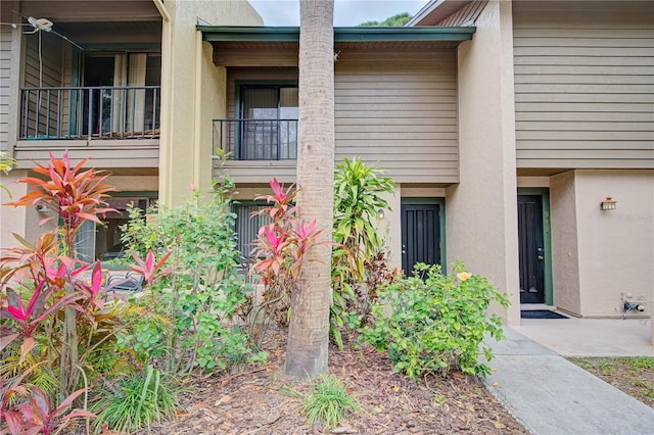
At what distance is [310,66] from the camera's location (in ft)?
8.87

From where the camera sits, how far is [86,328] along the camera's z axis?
2268mm

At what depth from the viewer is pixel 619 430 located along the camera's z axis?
2.41 meters

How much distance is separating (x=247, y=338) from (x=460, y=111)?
6.18 metres

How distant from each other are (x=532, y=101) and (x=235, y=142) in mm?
5975

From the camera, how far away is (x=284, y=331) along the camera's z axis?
3.78 meters

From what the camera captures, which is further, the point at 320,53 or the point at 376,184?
the point at 376,184

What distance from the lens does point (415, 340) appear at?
2795 millimetres

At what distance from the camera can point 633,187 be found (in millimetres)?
5879

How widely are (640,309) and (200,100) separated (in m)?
8.92

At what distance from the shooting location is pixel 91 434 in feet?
6.59

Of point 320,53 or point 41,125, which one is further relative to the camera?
point 41,125

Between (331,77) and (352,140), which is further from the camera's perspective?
(352,140)

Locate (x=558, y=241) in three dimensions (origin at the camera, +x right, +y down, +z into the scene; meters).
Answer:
(4.65, 0.48, 6.44)

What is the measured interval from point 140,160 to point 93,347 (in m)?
4.35

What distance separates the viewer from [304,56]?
275 cm

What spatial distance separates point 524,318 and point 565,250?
163 centimetres

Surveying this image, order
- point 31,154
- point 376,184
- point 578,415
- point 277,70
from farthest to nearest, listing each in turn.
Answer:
1. point 277,70
2. point 31,154
3. point 376,184
4. point 578,415

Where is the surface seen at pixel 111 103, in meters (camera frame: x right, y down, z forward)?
(-4.46, -2.36, 6.64)

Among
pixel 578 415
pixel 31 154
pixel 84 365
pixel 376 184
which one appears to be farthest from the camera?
pixel 31 154

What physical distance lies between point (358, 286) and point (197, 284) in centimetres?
176

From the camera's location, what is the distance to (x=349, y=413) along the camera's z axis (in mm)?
2234

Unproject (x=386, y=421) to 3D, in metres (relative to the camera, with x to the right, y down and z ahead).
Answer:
(0.41, 1.40, 2.21)
